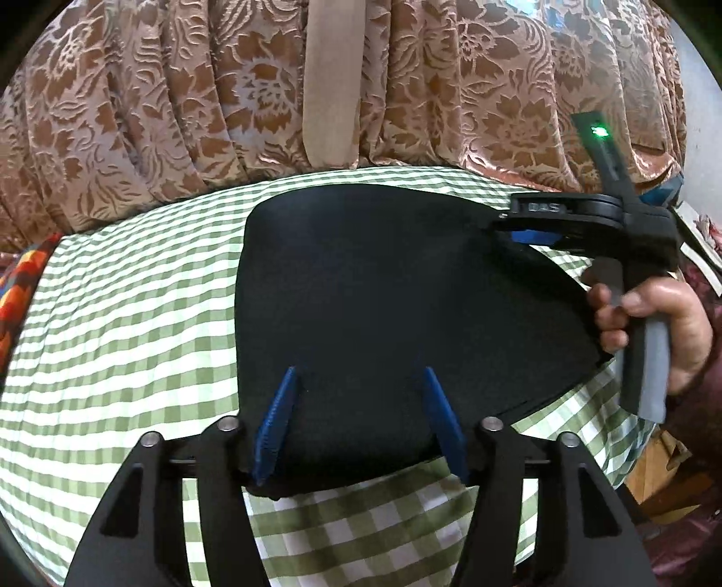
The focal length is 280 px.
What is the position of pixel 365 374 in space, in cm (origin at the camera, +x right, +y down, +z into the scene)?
(0.2, 3.5, 13.0)

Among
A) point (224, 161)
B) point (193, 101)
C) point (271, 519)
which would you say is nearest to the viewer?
point (271, 519)

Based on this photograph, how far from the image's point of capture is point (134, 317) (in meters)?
0.215

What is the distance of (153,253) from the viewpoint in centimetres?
29.0

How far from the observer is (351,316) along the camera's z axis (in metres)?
0.154

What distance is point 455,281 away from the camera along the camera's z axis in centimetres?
18.0

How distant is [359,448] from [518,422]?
0.127 meters

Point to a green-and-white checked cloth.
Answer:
(113, 316)

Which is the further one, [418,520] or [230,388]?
[230,388]

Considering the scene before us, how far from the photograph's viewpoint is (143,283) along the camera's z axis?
9.74 inches

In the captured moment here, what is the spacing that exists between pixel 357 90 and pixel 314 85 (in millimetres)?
71

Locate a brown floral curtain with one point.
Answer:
(181, 90)

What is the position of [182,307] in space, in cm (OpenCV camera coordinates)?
(-17.0, 0.5, 22.6)

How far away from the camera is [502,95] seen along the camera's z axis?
0.363 meters

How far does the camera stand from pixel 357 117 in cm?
40.2

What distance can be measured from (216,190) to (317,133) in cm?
20.5

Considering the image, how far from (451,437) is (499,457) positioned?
0.019 meters

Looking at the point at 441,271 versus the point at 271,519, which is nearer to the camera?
the point at 271,519

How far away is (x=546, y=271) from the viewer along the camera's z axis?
206 mm
